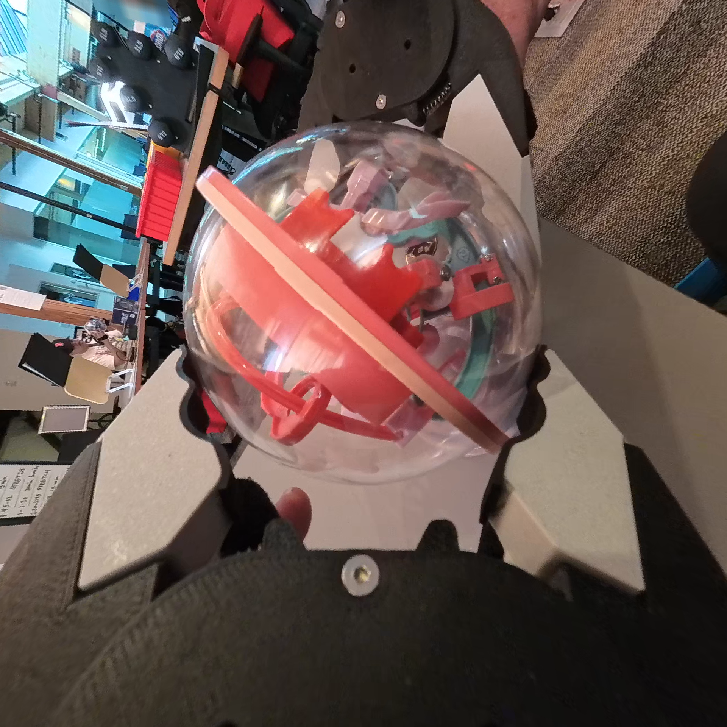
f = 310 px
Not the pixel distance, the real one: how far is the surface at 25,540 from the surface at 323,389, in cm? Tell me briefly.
Around 6.6 centimetres, point to point.
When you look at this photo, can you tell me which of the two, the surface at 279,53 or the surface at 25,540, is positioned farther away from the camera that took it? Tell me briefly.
The surface at 279,53, I'd say.
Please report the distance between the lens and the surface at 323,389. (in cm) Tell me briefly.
Somewhere near 9.0 centimetres.
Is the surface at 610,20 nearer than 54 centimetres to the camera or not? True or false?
False
